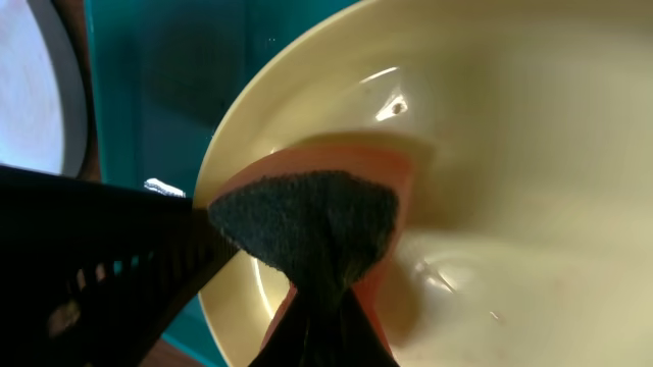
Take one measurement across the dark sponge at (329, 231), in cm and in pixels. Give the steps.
Physical size ≈ 3.6 cm
Edges: (266, 177), (371, 267)
Apparent size = √((371 - 266)² + (267 - 177)²) = 138 px
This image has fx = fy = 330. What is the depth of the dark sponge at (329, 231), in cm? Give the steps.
Distance from the camera = focal length · physical size / apparent size = 330 · 3.6 / 138 = 8.6 cm
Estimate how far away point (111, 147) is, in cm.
19.1
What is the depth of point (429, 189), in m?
0.119
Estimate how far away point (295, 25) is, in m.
0.137
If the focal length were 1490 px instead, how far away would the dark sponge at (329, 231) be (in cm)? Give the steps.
Distance from the camera = focal length · physical size / apparent size = 1490 · 3.6 / 138 = 38.9 cm
